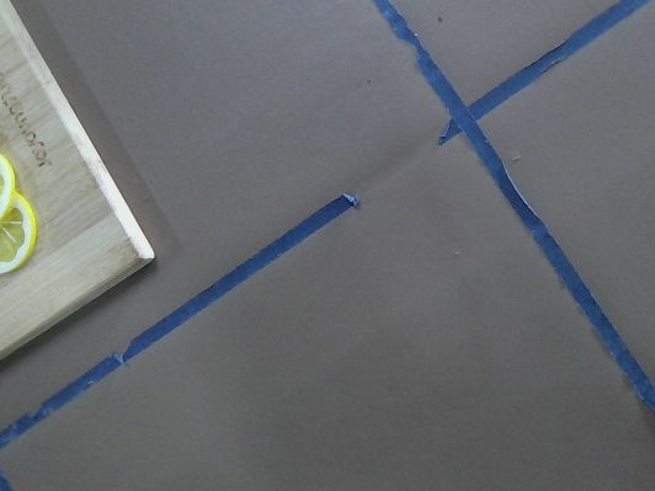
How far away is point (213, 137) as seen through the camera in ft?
1.206

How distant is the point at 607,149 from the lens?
0.322 meters

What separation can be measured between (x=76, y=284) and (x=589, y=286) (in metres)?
0.316

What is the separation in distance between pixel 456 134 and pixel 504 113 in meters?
0.030

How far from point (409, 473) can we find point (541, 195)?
0.615 ft

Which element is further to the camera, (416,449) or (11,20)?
(11,20)

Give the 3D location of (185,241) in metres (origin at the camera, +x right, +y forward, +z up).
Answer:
(-0.092, 0.374, 0.002)

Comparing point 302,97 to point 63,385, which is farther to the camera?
point 63,385

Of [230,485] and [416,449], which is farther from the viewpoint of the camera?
[230,485]

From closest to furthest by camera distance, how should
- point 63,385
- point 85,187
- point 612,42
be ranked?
1. point 612,42
2. point 85,187
3. point 63,385

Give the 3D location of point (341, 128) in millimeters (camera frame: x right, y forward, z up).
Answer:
(9, 352, 72)

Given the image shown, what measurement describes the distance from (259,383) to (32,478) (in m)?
0.179

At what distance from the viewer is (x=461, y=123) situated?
338mm

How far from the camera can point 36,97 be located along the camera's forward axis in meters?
0.374

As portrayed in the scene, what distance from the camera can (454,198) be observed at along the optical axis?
340 mm

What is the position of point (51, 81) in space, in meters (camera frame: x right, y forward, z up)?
(-0.181, 0.379, 0.108)

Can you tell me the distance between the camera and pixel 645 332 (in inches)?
12.67

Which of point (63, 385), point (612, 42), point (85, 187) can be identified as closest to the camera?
point (612, 42)

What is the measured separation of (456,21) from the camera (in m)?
0.336

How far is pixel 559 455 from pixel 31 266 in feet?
1.152

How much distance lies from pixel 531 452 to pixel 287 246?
0.193m

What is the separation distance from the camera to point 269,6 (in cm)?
35.8

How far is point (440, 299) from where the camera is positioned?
0.344m
